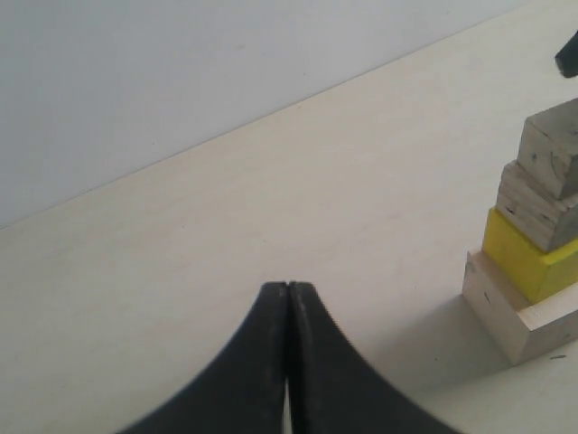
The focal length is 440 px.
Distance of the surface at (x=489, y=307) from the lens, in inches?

15.7 in

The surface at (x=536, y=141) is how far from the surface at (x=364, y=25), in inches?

17.5 in

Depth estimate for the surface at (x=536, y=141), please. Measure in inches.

10.8 in

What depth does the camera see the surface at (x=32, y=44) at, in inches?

20.5 in

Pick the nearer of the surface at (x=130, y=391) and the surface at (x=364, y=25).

the surface at (x=130, y=391)

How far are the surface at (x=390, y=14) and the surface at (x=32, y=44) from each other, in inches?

18.9 in

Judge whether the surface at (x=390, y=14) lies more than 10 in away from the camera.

yes

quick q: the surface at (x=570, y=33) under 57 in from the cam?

yes

